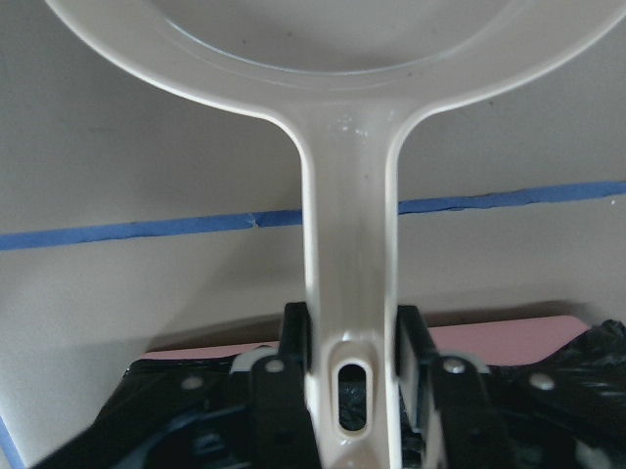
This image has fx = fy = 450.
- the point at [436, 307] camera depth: 28.3 centimetres
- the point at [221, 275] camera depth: 26.6 centimetres
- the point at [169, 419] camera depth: 8.9 centimetres
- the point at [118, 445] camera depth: 8.2 centimetres
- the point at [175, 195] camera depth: 24.9 centimetres
